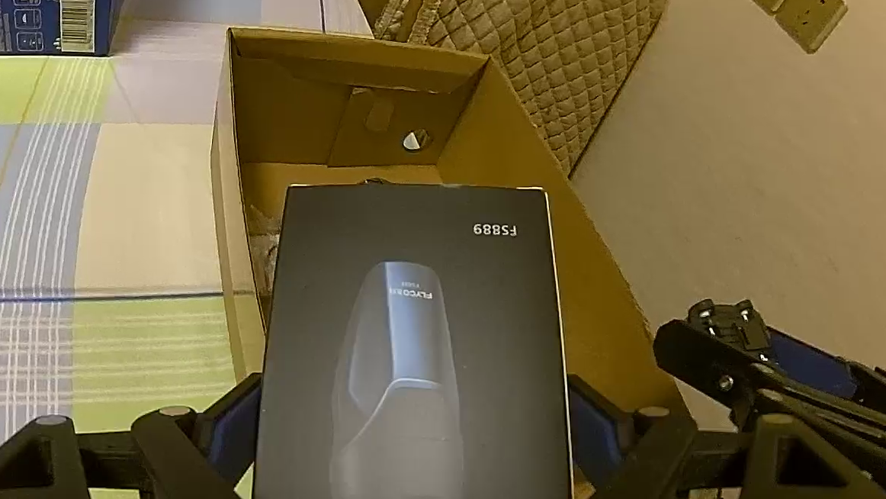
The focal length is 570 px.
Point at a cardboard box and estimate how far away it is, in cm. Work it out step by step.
Position in the image: (416, 380)
Opposite edges: (264, 366), (563, 367)
Apparent size = √((563 − 264)² + (367 − 366)²) = 299 px
True size ≈ 7.5 cm
Depth = focal length × true size ÷ apparent size = 570 × 7.5 ÷ 299 = 14.3 cm
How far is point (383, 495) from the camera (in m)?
0.120
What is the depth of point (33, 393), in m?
0.288
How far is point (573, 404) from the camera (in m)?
0.135
